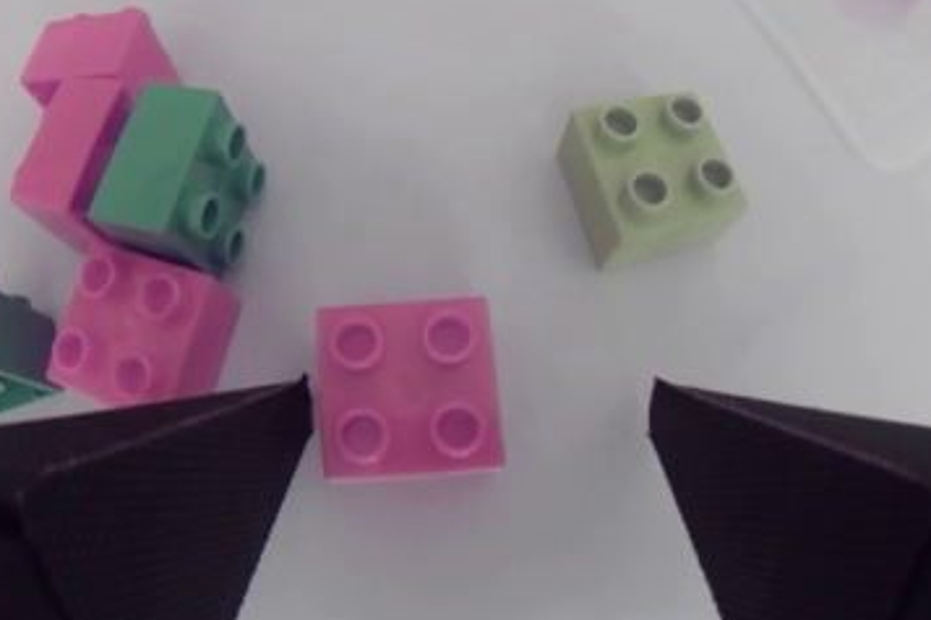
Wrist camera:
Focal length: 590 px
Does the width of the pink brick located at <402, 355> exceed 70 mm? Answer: No.
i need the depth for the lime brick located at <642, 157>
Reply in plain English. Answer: That's 120 mm.
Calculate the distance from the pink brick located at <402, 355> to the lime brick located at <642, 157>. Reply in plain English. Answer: It comes to 63 mm.
